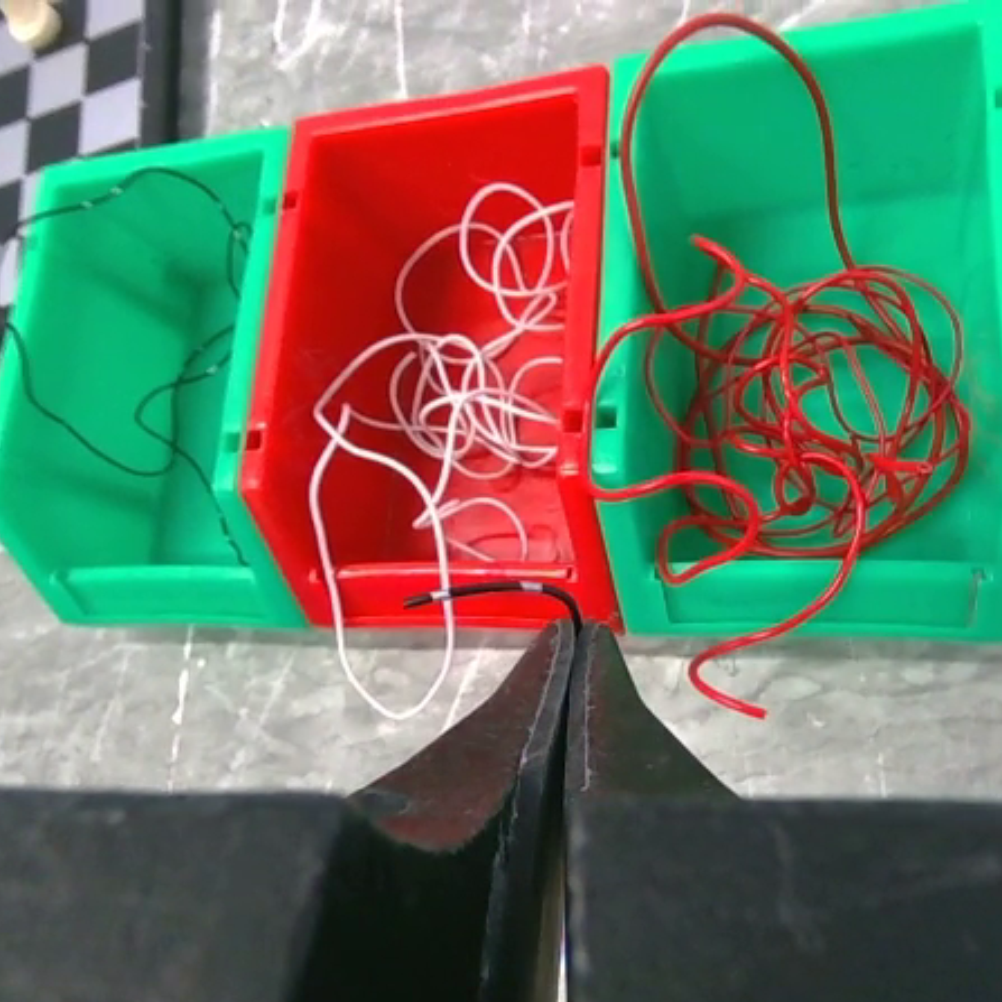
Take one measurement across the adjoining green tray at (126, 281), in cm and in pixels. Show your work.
True span ~ 18.3 cm
Opposite edges: (125, 153), (141, 623)
Apparent span = sqrt((141 - 125)**2 + (623 - 153)**2) = 470 px
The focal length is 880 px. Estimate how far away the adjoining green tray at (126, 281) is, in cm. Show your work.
Distance = focal length * true span / apparent span = 880 * 18.3 / 470 = 34.3 cm
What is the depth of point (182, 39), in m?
0.464
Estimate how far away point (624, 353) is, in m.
0.256
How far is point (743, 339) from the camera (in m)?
0.312
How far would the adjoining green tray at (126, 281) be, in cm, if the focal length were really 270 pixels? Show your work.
Distance = focal length * true span / apparent span = 270 * 18.3 / 470 = 10.5 cm
